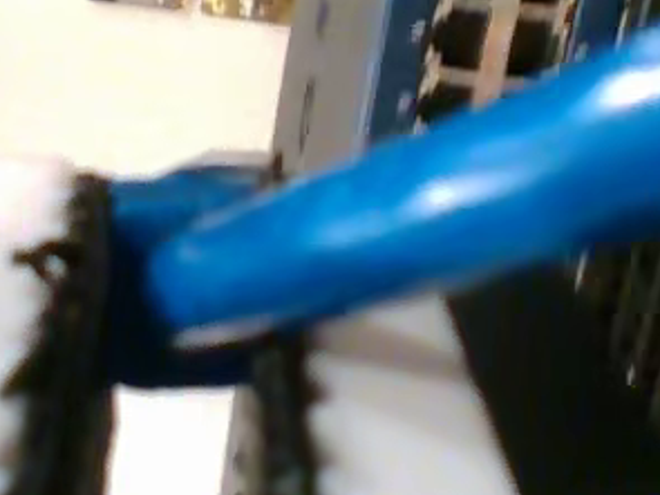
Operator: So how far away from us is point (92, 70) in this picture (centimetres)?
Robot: 227.3 cm or so.
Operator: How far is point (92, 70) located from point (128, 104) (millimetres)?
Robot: About 83 mm, straight-line.
